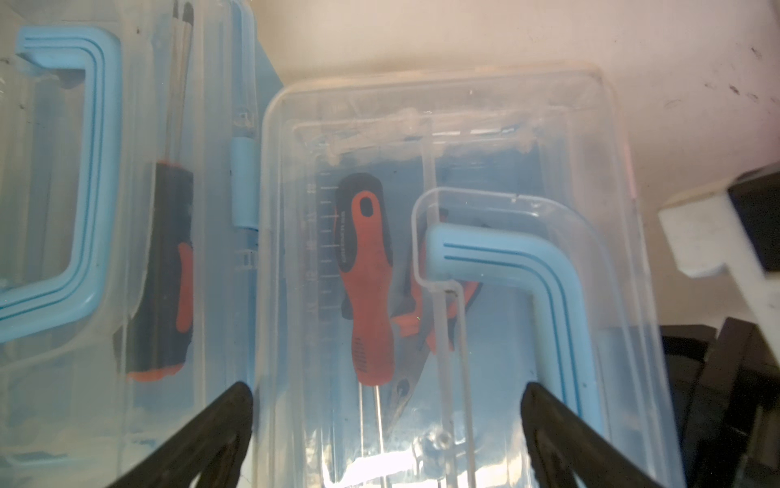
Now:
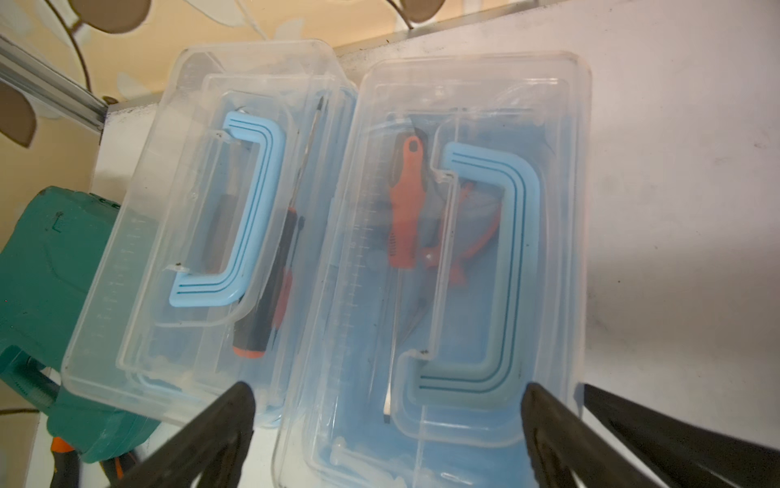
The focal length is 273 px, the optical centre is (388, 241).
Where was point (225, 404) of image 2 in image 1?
on the gripper
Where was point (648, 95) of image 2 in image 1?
[607, 24]
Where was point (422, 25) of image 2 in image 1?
out of view
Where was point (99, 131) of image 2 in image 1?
out of view
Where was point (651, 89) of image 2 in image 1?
[611, 17]
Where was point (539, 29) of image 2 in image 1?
out of view
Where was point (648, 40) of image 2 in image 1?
out of view
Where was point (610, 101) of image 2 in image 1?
[566, 31]
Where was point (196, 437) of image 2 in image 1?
on the gripper
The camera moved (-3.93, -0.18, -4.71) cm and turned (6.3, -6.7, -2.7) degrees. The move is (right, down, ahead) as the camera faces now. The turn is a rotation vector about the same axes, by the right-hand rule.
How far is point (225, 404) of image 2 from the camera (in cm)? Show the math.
Same point in image 1: it moves with the camera, so can't triangulate
Estimated depth ≈ 8.1 cm
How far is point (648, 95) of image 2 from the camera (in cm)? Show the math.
Same point in image 1: (607, 24)
Lens distortion: small, but non-square pixels can throw off triangulation
Estimated depth ≈ 27.2 cm
